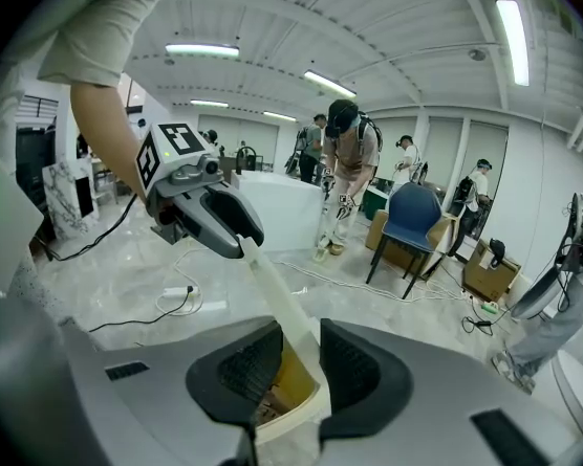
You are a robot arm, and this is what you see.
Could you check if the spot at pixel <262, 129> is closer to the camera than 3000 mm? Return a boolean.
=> False
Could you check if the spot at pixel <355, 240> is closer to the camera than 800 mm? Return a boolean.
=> False
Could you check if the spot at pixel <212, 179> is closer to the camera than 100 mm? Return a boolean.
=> False
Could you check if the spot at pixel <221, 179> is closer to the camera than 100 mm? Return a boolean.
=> False
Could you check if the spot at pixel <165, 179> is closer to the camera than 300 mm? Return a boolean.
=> True
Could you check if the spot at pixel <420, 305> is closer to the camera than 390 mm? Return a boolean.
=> False
